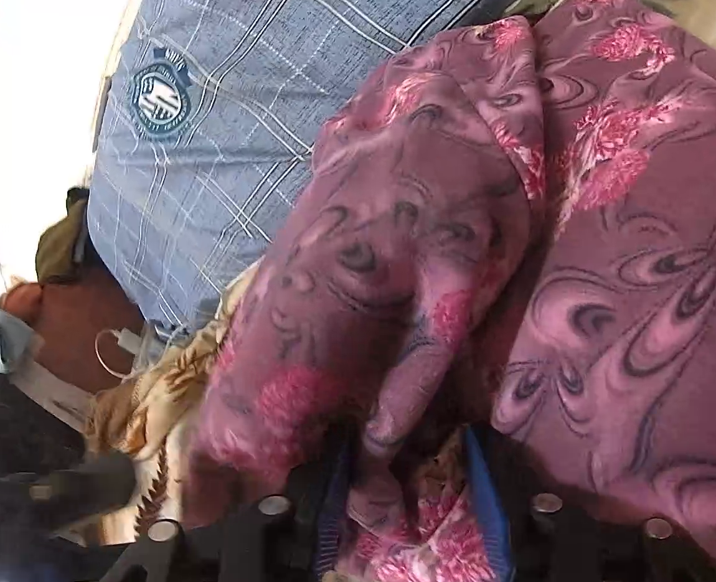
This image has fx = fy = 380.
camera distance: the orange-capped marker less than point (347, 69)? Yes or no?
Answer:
There isn't an orange-capped marker in this view.
